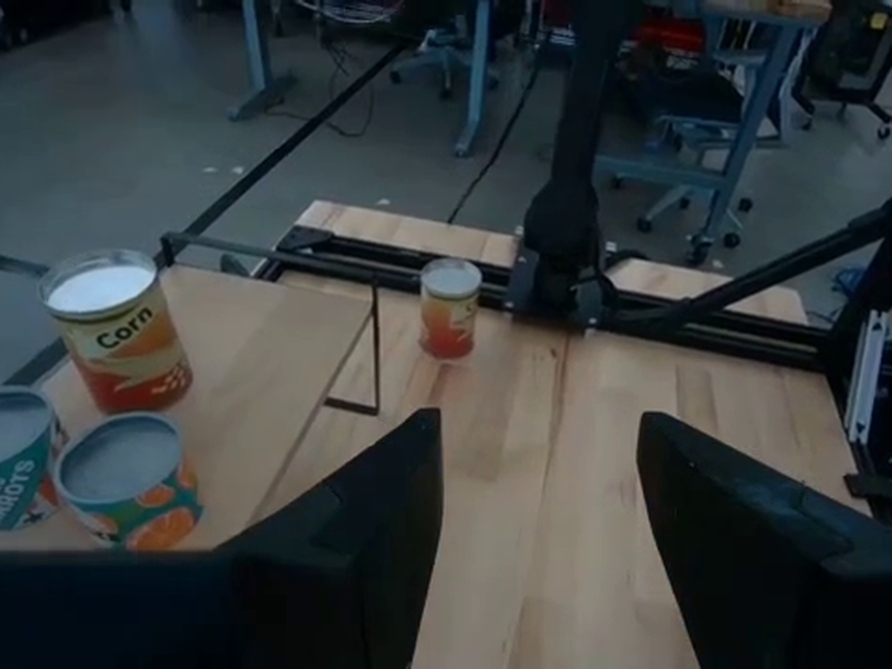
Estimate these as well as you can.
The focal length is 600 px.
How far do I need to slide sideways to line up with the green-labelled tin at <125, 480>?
About 21.9 centimeters left.
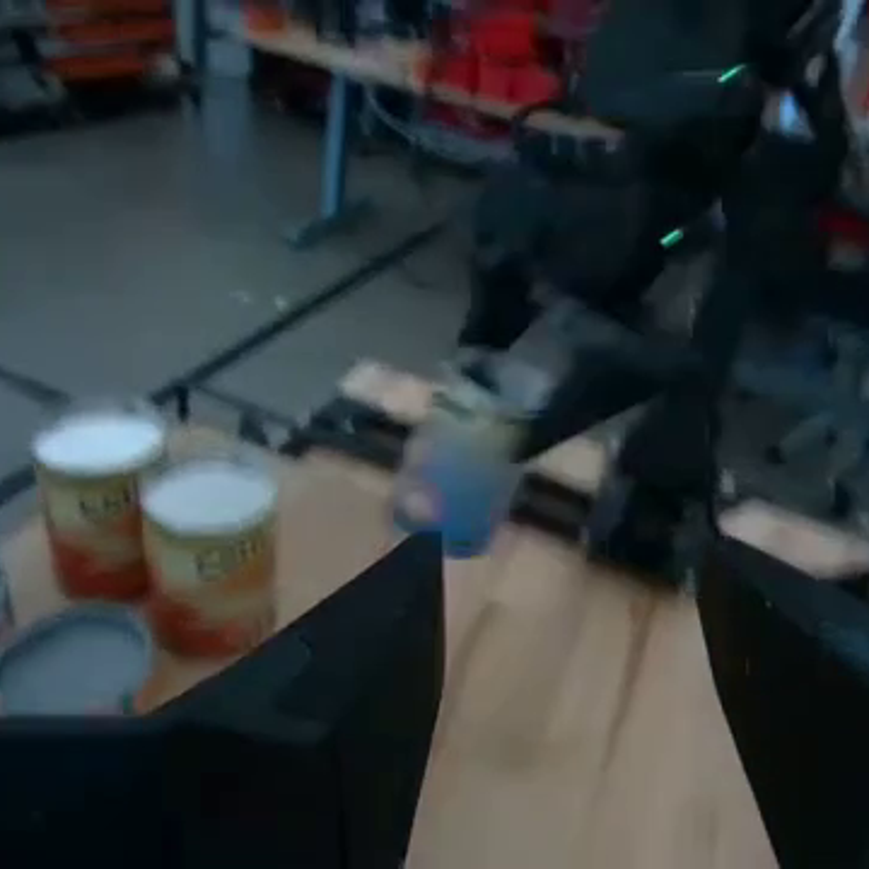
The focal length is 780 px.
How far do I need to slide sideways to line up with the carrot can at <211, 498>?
About 16.2 centimeters left.
